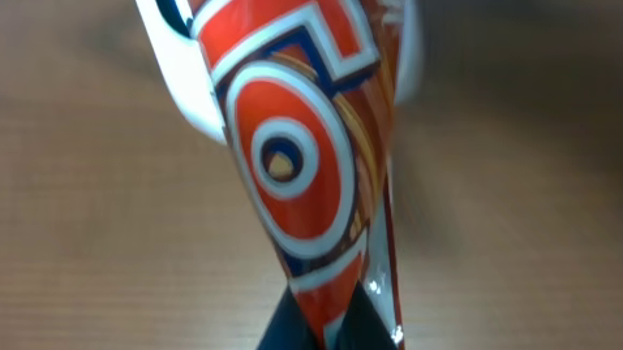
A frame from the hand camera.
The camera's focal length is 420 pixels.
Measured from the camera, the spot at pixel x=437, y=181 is 7.3 inches away.
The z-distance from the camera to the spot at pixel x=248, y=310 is 7.7 inches.
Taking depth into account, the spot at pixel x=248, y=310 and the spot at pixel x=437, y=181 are 4.1 inches apart.
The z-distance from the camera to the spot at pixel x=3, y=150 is 8.3 inches.
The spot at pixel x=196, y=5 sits 2.7 inches from the camera.
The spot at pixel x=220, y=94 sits 2.7 inches from the camera.
